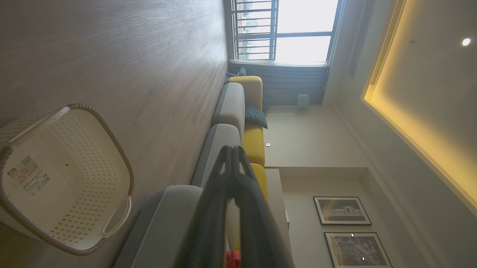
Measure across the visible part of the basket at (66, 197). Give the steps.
Actual size ≈ 28.3 cm
Edges: (66, 105), (66, 251)
Size in the image = 251 - 105 = 146 px
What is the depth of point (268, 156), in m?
2.695
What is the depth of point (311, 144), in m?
2.871
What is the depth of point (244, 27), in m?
3.418
